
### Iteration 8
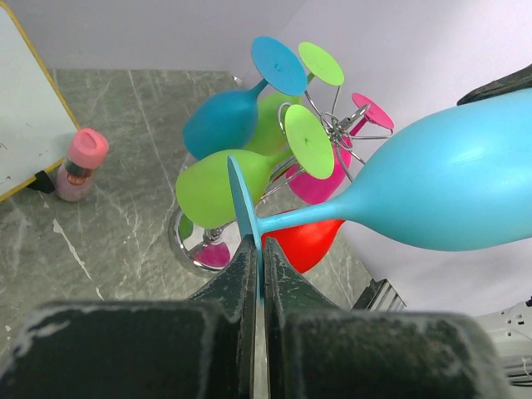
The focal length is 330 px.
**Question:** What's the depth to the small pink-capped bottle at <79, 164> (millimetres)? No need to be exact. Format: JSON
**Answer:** {"result_mm": 408}

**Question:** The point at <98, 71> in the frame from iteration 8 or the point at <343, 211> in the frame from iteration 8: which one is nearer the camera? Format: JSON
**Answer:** {"result": "point at <343, 211> in the frame from iteration 8"}


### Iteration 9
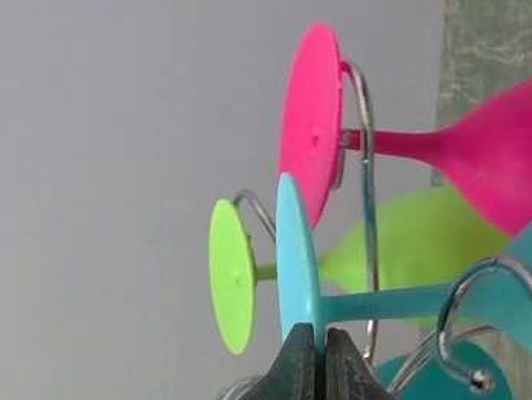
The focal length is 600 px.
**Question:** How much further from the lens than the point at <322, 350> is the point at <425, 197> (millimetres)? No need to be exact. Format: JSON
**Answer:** {"result_mm": 201}

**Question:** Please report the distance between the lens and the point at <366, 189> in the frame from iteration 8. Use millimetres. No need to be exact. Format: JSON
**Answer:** {"result_mm": 164}

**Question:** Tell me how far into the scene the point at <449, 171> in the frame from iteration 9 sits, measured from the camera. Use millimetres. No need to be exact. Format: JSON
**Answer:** {"result_mm": 227}

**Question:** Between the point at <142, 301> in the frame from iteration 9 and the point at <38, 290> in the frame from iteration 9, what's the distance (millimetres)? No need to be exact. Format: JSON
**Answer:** {"result_mm": 92}

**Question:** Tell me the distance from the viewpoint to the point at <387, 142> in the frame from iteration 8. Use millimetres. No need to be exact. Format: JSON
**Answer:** {"result_mm": 173}

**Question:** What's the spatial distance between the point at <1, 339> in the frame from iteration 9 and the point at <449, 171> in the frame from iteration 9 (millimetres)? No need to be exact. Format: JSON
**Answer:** {"result_mm": 461}

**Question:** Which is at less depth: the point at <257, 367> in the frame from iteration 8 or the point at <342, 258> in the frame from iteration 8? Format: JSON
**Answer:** {"result": "point at <257, 367> in the frame from iteration 8"}

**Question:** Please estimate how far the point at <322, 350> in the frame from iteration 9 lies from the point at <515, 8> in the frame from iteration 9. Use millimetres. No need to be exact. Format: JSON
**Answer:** {"result_mm": 576}

